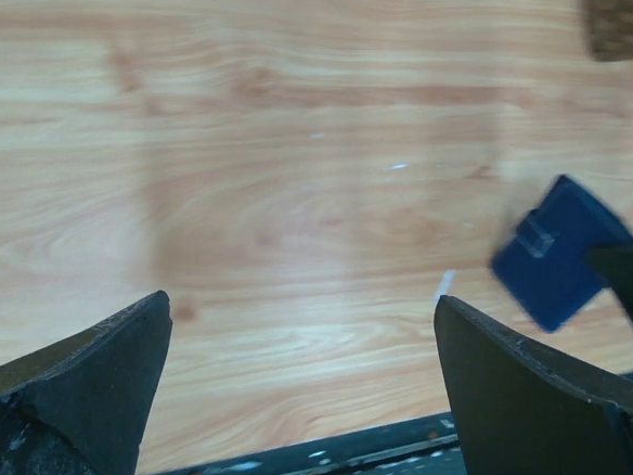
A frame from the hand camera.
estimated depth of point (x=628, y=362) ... 462 mm
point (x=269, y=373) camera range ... 351 mm
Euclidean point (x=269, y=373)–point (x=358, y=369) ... 72 mm
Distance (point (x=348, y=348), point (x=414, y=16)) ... 263 mm
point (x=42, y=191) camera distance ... 296 mm
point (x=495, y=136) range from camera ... 396 mm
